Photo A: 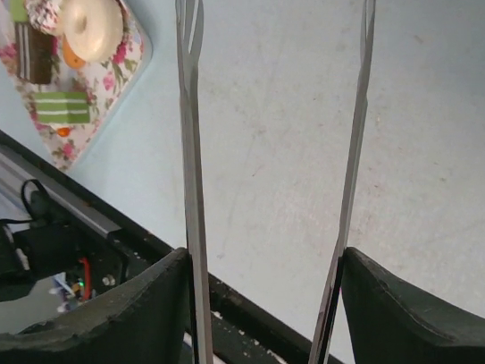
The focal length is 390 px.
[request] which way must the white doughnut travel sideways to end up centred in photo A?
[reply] right
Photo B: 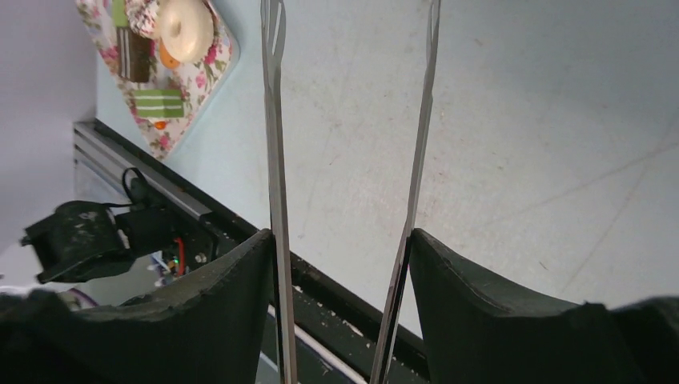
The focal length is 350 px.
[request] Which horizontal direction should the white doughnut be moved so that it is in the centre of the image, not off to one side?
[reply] right
